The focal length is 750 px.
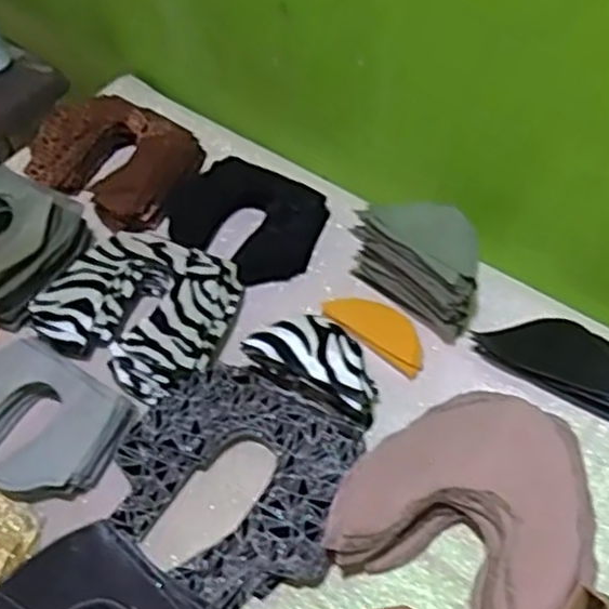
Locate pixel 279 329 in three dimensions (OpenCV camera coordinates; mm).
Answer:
(-21, 24, 638)

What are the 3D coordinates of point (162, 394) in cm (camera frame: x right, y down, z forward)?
(-12.4, 8.1, 65.1)

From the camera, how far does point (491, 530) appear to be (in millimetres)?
538

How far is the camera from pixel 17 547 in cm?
59.0

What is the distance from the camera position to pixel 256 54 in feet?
2.633

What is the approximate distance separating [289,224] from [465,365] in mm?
215

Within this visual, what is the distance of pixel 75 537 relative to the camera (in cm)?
56.0

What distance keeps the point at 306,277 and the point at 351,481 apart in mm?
254

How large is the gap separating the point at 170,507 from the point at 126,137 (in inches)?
17.51

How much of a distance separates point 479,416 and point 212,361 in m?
0.239

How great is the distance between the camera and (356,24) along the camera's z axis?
0.691m

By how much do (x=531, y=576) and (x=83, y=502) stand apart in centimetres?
36.9

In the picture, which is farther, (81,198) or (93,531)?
(81,198)

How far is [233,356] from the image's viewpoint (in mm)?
700

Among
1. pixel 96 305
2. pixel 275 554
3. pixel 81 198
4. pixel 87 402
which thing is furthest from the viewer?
pixel 81 198

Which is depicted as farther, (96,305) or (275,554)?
(96,305)

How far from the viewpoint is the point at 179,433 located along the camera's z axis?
61.8 cm

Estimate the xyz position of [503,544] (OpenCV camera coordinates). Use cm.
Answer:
(14.7, 17.7, 52.7)

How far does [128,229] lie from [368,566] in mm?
425

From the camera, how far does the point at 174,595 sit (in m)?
0.531

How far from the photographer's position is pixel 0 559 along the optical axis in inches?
22.92

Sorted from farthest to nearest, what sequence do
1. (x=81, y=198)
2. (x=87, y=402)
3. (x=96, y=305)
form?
(x=81, y=198) > (x=96, y=305) > (x=87, y=402)

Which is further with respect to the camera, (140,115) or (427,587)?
(140,115)
